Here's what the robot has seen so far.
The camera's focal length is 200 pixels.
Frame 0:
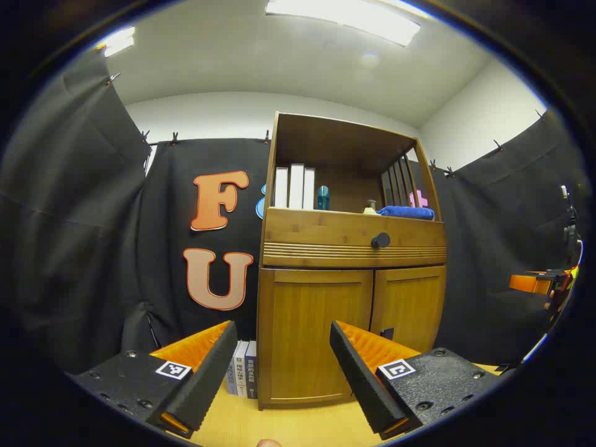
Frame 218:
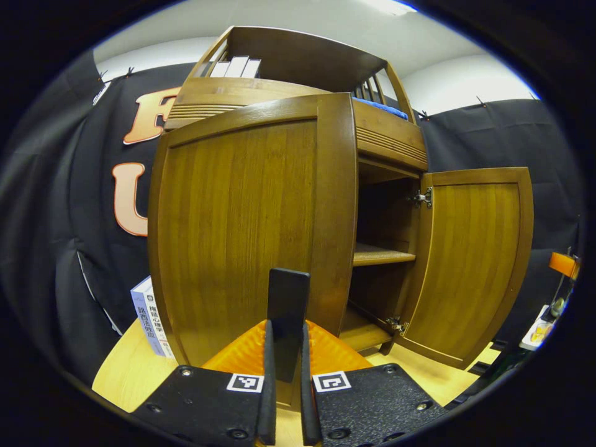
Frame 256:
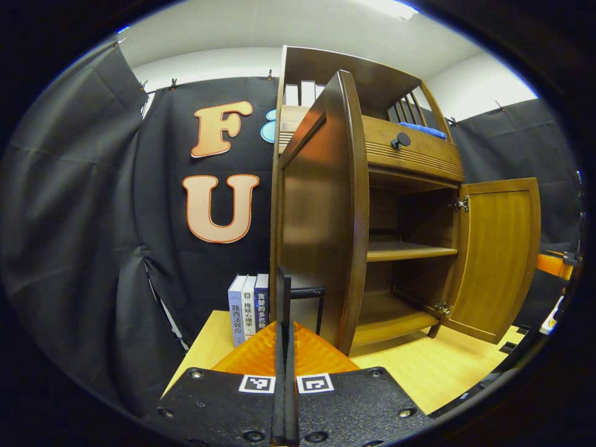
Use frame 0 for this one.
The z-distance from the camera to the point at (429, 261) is 48.1 centimetres.
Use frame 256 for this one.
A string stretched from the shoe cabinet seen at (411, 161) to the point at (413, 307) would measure 59.7 centimetres.
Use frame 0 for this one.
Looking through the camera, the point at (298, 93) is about 178.4 centimetres away.
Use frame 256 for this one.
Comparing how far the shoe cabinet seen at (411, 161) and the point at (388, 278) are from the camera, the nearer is the shoe cabinet seen at (411, 161).
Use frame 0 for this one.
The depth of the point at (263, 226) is 45.7 centimetres.
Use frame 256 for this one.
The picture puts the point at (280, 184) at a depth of 36.8 centimetres.
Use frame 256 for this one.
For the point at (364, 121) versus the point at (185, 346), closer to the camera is the point at (364, 121).
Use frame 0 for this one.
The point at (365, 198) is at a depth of 93.1 centimetres.
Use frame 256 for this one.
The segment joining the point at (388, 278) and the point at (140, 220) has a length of 111.1 centimetres.
